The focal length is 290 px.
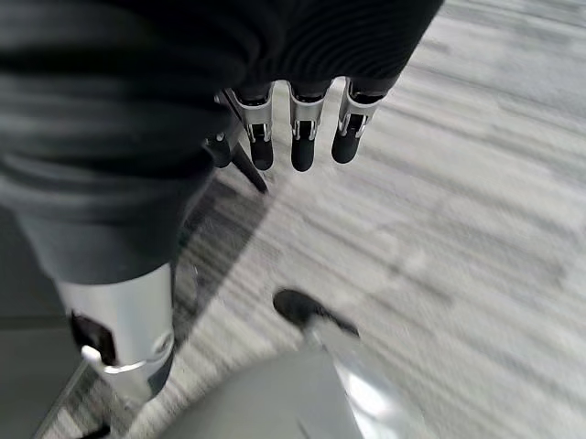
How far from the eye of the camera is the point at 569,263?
0.52m

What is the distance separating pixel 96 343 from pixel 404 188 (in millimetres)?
671

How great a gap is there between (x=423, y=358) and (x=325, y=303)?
20.7 cm

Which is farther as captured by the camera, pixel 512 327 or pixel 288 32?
pixel 512 327

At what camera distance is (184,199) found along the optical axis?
6.3 cm

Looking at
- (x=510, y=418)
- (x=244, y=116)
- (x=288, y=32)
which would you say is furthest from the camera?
(x=510, y=418)

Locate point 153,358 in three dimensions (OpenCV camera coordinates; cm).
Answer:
(-3.4, 3.4, 7.9)

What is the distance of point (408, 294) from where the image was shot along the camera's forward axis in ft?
1.91

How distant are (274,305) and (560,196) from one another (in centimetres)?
60.9

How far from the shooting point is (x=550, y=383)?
0.48 metres

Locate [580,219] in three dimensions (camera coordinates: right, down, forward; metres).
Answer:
(0.562, -0.026, 0.530)

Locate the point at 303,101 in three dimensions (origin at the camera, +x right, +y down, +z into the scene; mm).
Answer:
(13, -70, 153)

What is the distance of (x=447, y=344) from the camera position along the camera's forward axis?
0.54 metres

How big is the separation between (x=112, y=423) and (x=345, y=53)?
2.907ft

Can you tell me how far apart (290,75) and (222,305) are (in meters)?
0.67

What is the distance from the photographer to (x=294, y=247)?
680 millimetres

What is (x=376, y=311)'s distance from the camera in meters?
0.59

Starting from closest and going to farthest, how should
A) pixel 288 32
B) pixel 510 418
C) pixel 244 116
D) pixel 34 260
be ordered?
pixel 288 32 < pixel 244 116 < pixel 34 260 < pixel 510 418

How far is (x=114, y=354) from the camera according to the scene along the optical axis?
2.82 inches

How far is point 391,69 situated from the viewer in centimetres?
8.6

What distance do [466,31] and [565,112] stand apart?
30.1cm

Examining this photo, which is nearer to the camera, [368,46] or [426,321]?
[368,46]
